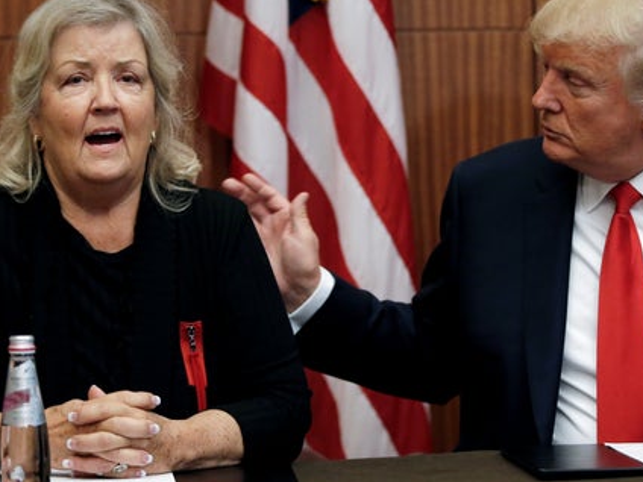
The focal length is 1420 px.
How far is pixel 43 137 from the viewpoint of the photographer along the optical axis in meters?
2.76

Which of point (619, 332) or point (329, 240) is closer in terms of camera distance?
point (619, 332)

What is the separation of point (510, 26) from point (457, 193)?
1481mm

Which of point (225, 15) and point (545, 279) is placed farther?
point (225, 15)

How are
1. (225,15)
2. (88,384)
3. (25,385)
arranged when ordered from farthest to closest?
(225,15) → (88,384) → (25,385)

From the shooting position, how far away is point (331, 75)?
4.10m

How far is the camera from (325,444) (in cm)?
408

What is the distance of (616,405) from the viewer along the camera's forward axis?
8.54 feet

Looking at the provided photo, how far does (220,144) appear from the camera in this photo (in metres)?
4.26

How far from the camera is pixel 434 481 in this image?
198 cm

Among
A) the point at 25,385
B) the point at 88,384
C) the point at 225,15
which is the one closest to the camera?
the point at 25,385

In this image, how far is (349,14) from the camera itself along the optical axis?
13.3 ft

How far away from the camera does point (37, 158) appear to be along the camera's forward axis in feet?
9.15

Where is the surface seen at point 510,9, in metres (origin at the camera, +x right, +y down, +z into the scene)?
(0.57, -0.70, 4.28)

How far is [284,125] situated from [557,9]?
1.35 metres

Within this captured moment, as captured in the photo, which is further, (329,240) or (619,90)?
(329,240)

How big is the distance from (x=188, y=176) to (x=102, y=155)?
23cm

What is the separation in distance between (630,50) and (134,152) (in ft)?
3.25

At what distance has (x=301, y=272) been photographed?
2825mm

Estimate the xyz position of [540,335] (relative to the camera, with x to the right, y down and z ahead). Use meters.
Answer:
(0.42, 0.18, 2.70)

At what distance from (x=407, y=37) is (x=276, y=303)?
1.83m

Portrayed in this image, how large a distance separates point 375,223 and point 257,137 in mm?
417

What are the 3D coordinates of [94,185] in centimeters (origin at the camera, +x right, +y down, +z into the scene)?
(-43, -10, 270)
